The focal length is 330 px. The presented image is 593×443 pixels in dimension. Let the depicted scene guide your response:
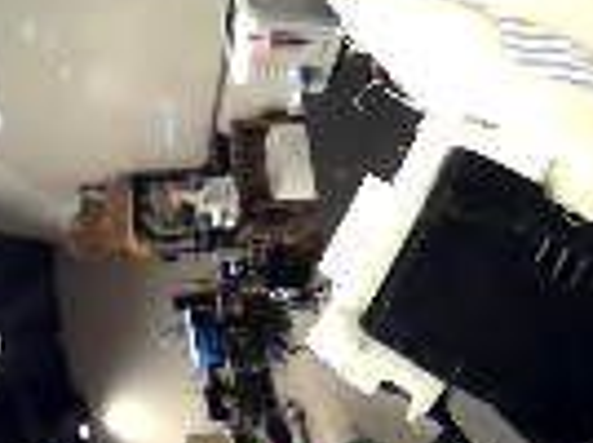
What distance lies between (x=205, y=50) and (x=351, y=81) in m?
0.713

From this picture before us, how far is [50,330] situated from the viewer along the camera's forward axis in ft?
17.890

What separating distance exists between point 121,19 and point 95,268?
6468 millimetres

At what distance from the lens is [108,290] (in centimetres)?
599.7

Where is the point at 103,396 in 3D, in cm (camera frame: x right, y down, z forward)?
(-361.4, 333.6, 545.3)

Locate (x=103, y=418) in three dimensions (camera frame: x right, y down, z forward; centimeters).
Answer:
(-361.5, 375.1, 532.0)

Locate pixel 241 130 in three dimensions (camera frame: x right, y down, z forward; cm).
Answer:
(-24.9, -39.8, 143.9)

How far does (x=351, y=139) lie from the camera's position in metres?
0.564

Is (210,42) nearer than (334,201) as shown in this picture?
No

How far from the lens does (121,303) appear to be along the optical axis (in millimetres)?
5965

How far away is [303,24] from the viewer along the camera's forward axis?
488mm

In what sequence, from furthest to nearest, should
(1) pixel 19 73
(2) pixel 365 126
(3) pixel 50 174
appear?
(3) pixel 50 174 > (1) pixel 19 73 > (2) pixel 365 126

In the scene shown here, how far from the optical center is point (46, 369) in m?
4.897

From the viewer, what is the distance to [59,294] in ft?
19.215

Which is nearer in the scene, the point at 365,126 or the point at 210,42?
the point at 365,126

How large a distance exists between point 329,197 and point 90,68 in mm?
986

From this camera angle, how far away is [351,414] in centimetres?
260.9

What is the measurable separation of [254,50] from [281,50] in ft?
0.150

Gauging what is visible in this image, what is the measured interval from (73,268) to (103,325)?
1319 mm

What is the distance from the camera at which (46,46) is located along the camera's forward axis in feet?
2.733

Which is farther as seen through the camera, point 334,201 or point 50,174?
point 50,174

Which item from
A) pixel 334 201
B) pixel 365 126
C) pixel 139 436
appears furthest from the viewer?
pixel 139 436

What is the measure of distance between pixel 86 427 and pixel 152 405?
146.2 cm
